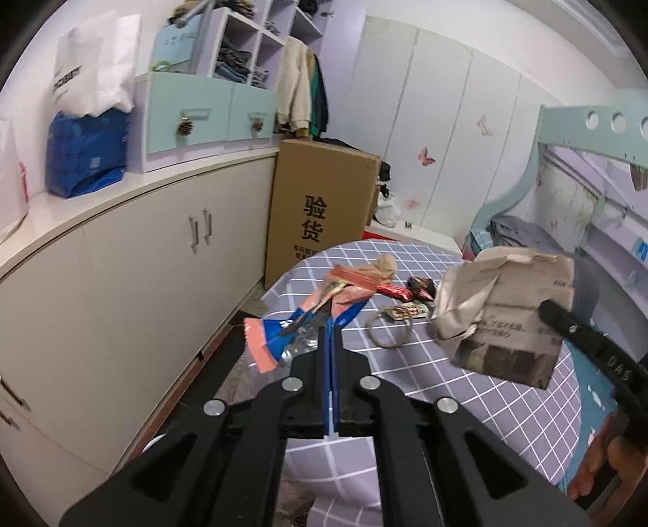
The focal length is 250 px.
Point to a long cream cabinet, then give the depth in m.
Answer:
[141,263], 0.497 m

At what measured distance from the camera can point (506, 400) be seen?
0.735 ft

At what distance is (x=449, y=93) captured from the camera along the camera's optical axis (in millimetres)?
1187

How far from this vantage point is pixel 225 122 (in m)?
0.733

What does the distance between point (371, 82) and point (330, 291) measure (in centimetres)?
172.4

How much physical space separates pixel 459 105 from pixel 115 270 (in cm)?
192.1

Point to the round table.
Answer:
[405,386]

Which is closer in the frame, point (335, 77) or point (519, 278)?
point (519, 278)

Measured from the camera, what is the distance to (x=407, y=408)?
64 mm

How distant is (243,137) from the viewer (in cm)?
87.9

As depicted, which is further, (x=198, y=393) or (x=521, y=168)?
(x=521, y=168)

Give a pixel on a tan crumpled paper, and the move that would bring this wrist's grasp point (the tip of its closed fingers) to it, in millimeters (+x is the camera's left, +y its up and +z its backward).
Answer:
(384,265), offset (-93, 44, -261)

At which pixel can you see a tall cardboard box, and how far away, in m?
(324, 210), 1.096 m

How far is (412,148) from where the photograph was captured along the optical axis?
1459 mm

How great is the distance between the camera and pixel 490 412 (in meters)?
0.210

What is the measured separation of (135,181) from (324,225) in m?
0.821

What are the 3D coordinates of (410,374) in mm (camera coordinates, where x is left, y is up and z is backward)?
(-96, -117, -252)

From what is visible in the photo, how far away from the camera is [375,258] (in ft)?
1.524

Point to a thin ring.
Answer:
(389, 333)

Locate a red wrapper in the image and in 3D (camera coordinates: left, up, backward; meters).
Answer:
(392, 289), at (-0.100, -0.028, -0.369)

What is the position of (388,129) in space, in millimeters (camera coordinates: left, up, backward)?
(-414, 939, -1434)

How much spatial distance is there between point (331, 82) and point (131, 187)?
56.35 inches

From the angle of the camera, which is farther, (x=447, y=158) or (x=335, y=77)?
(x=447, y=158)
